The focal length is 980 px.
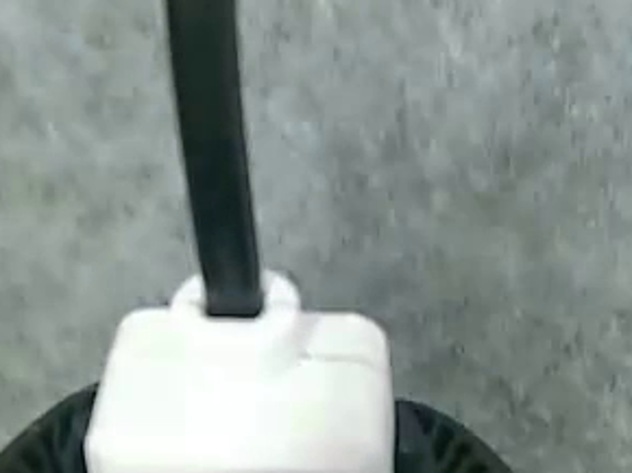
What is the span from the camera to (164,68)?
0.486ft

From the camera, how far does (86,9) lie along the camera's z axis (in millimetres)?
145

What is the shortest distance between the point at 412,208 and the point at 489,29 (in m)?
0.035

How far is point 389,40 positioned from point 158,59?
39 millimetres

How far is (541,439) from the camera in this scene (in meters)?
0.167

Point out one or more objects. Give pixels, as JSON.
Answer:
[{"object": "white socket block", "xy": [238, 371]}]

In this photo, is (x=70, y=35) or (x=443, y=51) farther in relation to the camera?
(x=443, y=51)

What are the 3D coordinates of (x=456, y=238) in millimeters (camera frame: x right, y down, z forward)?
(23, 0, 164)

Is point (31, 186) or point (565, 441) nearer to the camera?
point (31, 186)

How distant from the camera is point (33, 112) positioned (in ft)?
0.460

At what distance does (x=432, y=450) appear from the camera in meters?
0.115

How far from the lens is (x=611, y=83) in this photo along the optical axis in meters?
0.179

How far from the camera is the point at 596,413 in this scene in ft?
0.562

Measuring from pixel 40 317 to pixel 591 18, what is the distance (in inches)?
4.33

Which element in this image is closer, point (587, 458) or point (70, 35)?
point (70, 35)

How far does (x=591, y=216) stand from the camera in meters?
0.175

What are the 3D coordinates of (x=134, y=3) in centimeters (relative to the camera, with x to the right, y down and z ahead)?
(-2.7, -3.5, 14.7)

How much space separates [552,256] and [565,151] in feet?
0.062
